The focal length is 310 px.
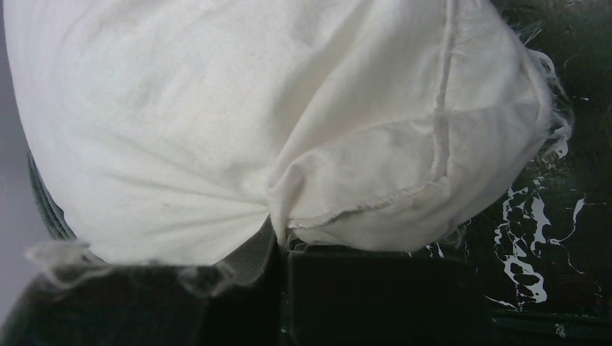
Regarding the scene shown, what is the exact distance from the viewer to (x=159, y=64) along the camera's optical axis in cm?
13.8

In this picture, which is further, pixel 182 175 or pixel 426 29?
pixel 182 175

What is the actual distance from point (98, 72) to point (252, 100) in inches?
3.59

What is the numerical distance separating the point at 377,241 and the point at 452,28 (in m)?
0.078

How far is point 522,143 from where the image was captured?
10.8 centimetres

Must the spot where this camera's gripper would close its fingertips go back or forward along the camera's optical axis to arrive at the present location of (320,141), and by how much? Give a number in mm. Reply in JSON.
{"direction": "back", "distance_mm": 39}

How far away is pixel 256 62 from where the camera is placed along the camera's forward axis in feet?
0.390

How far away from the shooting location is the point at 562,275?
0.239 m

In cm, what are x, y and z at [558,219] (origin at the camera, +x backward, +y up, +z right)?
(-22.9, -3.2, 18.7)

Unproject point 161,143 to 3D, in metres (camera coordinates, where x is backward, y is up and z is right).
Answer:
(-0.142, 0.015, -0.066)

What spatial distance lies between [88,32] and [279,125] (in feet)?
0.380

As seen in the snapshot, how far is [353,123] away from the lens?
11.0 centimetres

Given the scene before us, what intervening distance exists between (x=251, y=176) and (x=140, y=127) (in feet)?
0.212

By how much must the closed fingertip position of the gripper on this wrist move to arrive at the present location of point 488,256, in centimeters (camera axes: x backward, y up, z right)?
(-12.3, -5.3, 16.8)

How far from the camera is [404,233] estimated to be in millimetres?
108

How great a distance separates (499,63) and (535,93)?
17 mm

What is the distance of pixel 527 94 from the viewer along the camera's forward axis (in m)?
0.109

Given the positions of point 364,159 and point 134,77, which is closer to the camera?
point 364,159

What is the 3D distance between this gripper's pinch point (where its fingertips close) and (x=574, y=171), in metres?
0.205

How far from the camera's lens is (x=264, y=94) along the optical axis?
11.7 cm

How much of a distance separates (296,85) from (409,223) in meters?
0.063

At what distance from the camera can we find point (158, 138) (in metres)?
0.143

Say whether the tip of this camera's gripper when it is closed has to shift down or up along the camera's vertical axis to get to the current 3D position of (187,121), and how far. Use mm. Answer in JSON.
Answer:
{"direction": "up", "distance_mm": 41}

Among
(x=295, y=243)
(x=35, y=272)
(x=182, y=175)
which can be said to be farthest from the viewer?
(x=35, y=272)

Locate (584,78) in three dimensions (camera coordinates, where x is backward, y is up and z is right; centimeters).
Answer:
(-19.6, 6.2, 17.6)

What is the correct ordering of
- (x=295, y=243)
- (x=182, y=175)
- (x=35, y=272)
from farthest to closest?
(x=35, y=272)
(x=182, y=175)
(x=295, y=243)

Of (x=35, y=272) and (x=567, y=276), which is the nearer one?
(x=567, y=276)
